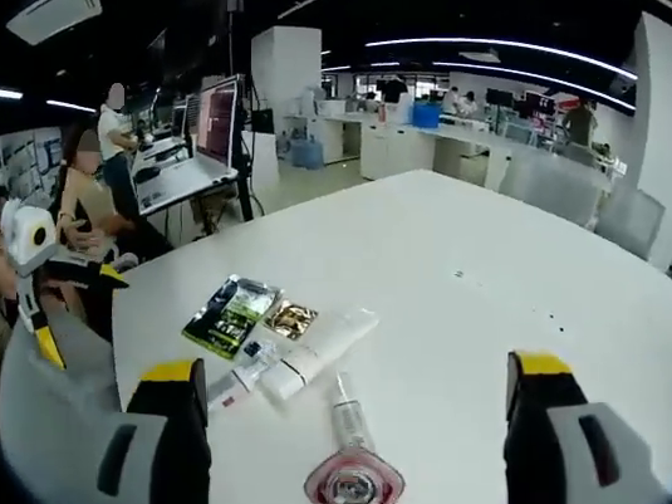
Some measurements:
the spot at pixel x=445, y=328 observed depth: 355 millimetres
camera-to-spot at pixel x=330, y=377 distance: 300 millimetres
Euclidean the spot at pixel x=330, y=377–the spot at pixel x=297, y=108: 4443 millimetres
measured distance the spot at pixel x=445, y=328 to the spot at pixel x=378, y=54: 5972 millimetres
